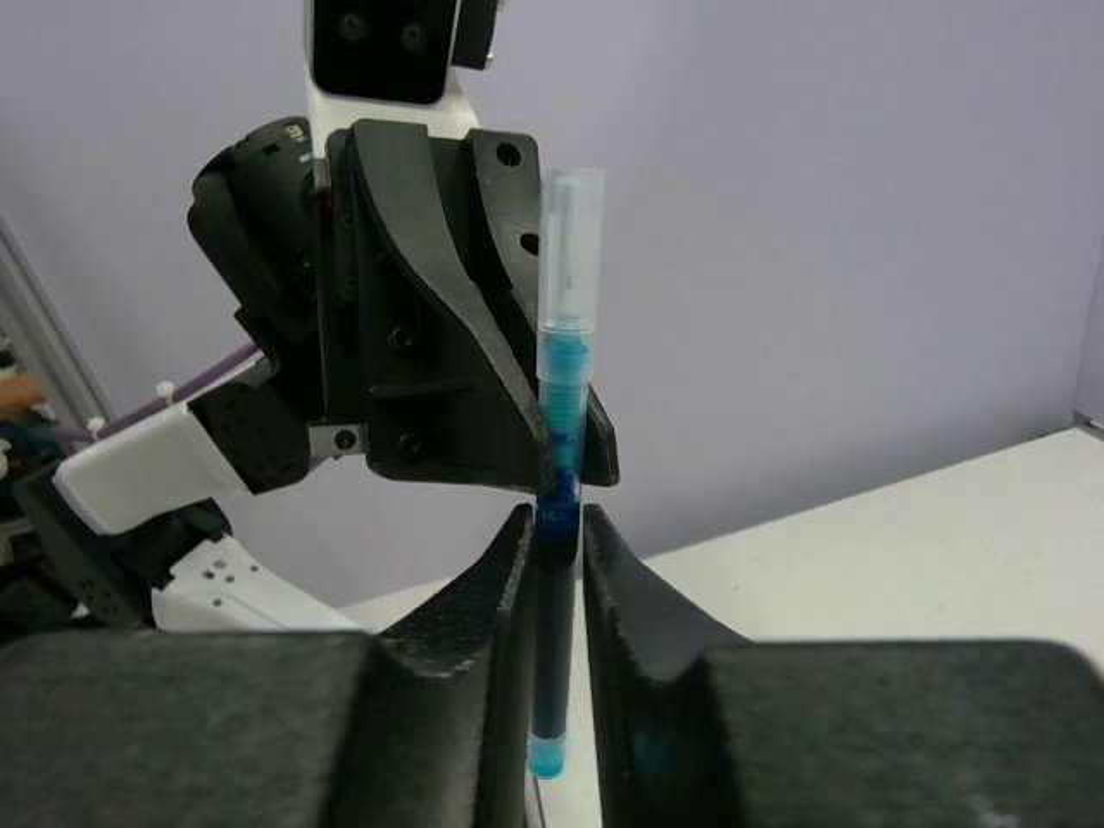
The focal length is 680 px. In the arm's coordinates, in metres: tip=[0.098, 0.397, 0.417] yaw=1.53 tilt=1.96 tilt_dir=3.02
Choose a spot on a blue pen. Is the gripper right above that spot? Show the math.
Blue pen: at (573, 194)
Where the gripper would land: (559, 506)
Gap right in the image ~ 0.015 m
Gap up in the image ~ 0.001 m
Image right, in the arm's axes = (cos(yaw), sin(yaw)) = (cos(1.53), sin(1.53)) = (0.041, 0.999)
Image up, in the arm's axes = (-sin(yaw), cos(yaw)) = (-0.999, 0.041)
Move = gap right * image right + gap up * image up = 0.015 * (0.041, 0.999) + 0.001 * (-0.999, 0.041) = (0.000, 0.015) m
Goal = tip + move = (0.098, 0.397) + (0.000, 0.015) = (0.098, 0.412) m
Distance to move = sqrt(0.000**2 + 0.015**2) = 0.015 m
Lined up (within 0.02 m)? 0.015 < 0.02, so yes
